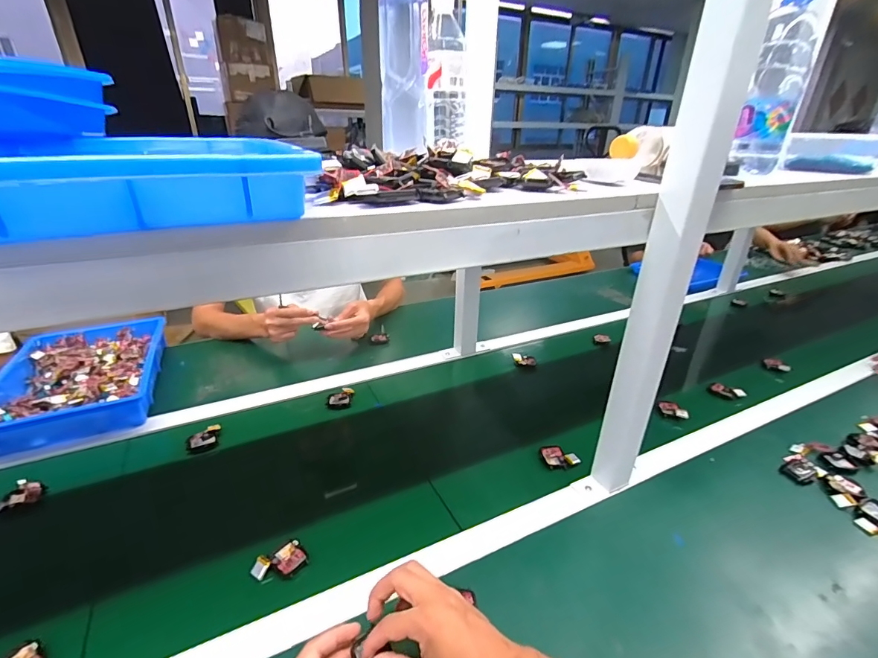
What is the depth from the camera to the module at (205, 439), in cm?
68.6
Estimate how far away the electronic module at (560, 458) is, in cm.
67.0
